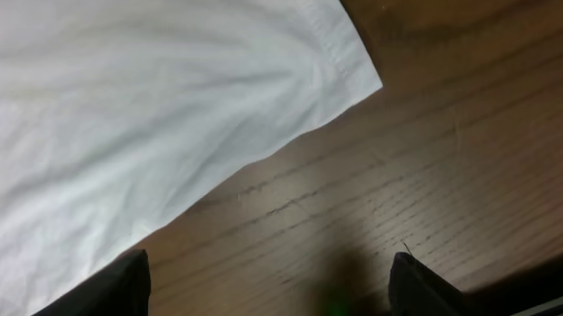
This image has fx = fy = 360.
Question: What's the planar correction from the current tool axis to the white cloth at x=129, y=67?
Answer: 3.5 inches left, 0.9 inches up

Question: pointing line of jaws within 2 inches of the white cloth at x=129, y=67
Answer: no

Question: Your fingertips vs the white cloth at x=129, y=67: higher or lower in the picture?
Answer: lower

